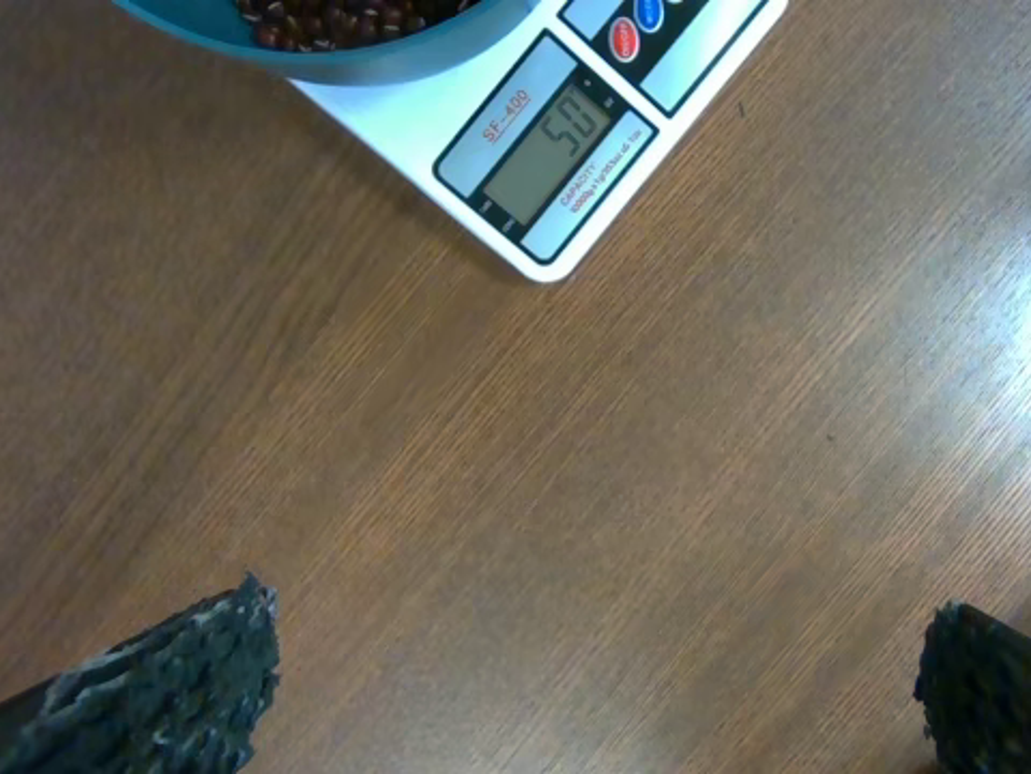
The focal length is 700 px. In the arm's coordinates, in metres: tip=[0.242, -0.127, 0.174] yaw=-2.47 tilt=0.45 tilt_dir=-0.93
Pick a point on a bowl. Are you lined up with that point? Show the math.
Bowl: pixel (321, 63)
Where the gripper would land: (601, 469)
Offset right in the picture ≈ -0.073 m
Offset up in the picture ≈ 0.115 m
Picture right, in the arm's axes = (cos(yaw), sin(yaw)) = (cos(-2.47), sin(-2.47)) = (-0.783, -0.622)
Picture up, in the arm's axes = (-sin(yaw), cos(yaw)) = (0.622, -0.783)
Move = offset right × picture right + offset up × picture up = -0.073 × (-0.783, -0.622) + 0.115 × (0.622, -0.783) = (0.129, -0.045) m
New position = tip + move = (0.242, -0.127) + (0.129, -0.045) = (0.371, -0.172) m
Distance to move = √(0.129² + (-0.045)²) = 0.137 m
Lined up (within 0.02 m)? 0.137 ≥ 0.02, so no
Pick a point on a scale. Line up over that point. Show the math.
Scale: pixel (531, 136)
Where the gripper would land: (601, 469)
Offset right in the picture ≈ -0.027 m
Offset up in the picture ≈ 0.125 m
Picture right, in the arm's axes = (cos(yaw), sin(yaw)) = (cos(-2.47), sin(-2.47)) = (-0.783, -0.622)
Picture up, in the arm's axes = (-sin(yaw), cos(yaw)) = (0.622, -0.783)
Move = offset right × picture right + offset up × picture up = -0.027 × (-0.783, -0.622) + 0.125 × (0.622, -0.783) = (0.099, -0.081) m
New position = tip + move = (0.242, -0.127) + (0.099, -0.081) = (0.341, -0.208) m
Distance to move = √(0.099² + (-0.081)²) = 0.128 m
Lined up before moving (within 0.02 m)? 0.128 ≥ 0.02, so no
